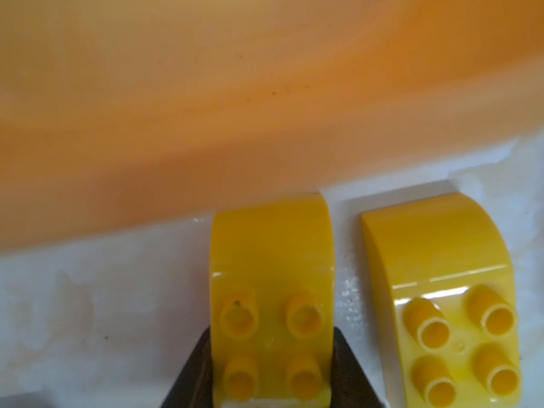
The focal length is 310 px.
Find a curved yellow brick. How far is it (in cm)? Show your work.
Pixel: (272, 258)
Endpoints: (210, 305), (334, 304)
Size in pixels = √((334 - 210)² + (305 - 304)²) = 124 px
Physical size ≈ 3.1 cm
Distance from the camera = focal length · physical size / size in pixels = 310 · 3.1 / 124 = 7.8 cm
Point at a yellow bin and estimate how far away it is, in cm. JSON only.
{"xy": [170, 41], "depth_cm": 8.2}
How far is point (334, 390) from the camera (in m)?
0.077
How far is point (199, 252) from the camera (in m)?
0.095
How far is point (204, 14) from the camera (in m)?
0.081
